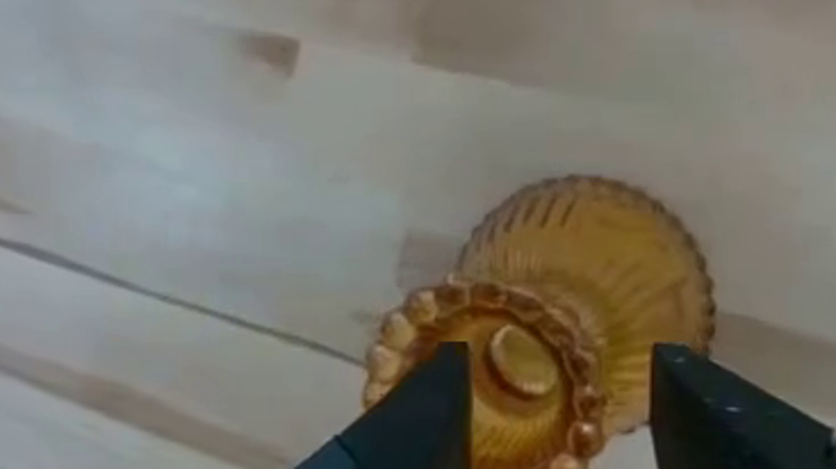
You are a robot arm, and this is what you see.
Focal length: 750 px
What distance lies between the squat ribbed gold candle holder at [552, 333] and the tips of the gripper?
0.8cm.
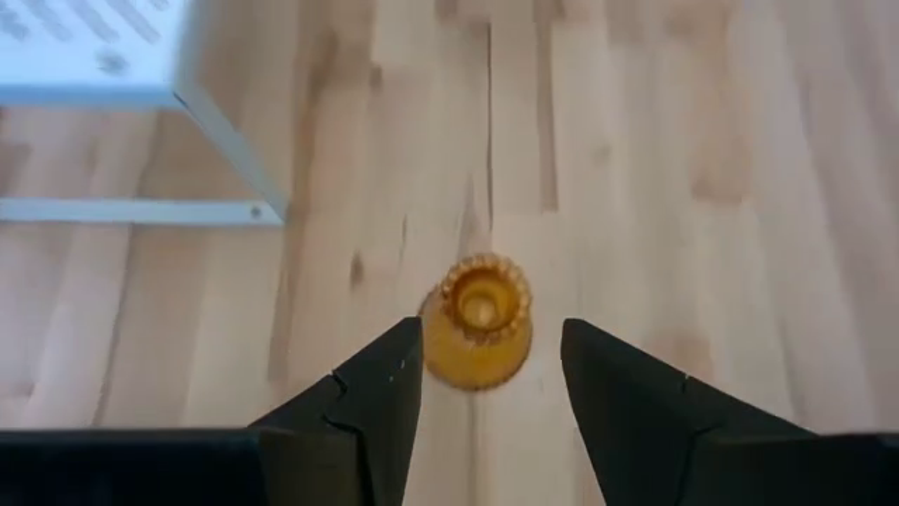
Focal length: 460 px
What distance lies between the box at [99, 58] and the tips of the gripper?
18.1cm.
